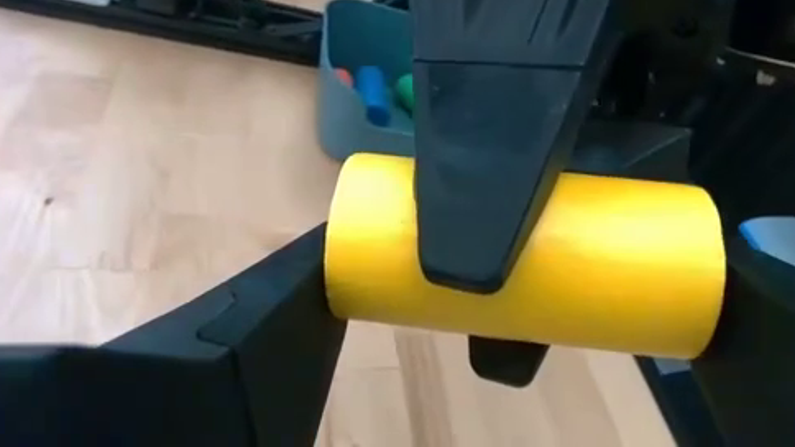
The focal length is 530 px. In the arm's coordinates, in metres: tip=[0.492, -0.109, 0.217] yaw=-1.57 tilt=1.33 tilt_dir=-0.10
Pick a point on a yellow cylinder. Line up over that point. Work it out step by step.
Yellow cylinder: at (526, 263)
Where the gripper would land: (505, 249)
Offset right in the image ≈ -0.006 m (measured in the arm's xy plane; from this camera angle, the point appears right of the landing spot)
Offset up in the image ≈ -0.021 m
Image right, in the arm's axes = (cos(yaw), sin(yaw)) = (cos(-1.57), sin(-1.57)) = (0.001, -1.000)
Image up, in the arm's axes = (-sin(yaw), cos(yaw)) = (1.000, 0.001)
Move = offset right × image right + offset up × image up = -0.006 × (0.001, -1.000) + (-0.021) × (1.000, 0.001) = (-0.021, 0.006) m
New position = tip + move = (0.492, -0.109) + (-0.021, 0.006) = (0.471, -0.103) m
Distance to move = √((-0.021)² + 0.006²) = 0.022 m
Lined up before the move (within 0.02 m)? 0.022 ≥ 0.02, so no
